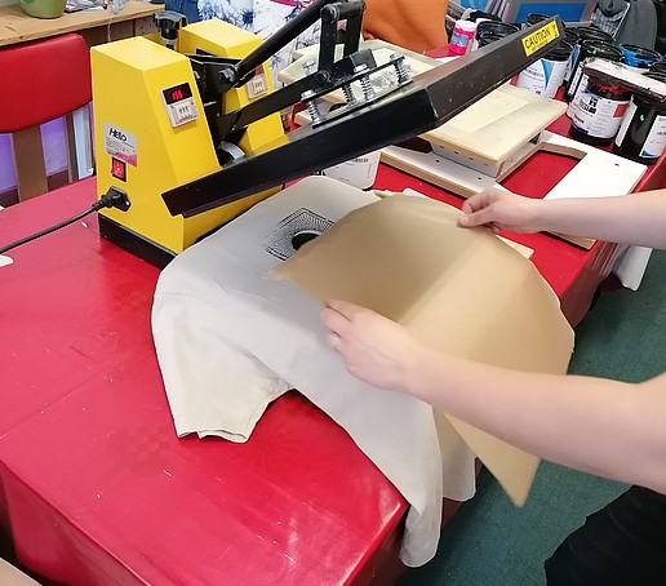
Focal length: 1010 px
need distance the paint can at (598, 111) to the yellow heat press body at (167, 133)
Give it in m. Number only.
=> 1.01
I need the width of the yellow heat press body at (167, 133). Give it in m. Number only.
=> 0.33
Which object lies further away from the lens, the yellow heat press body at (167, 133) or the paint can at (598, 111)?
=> paint can
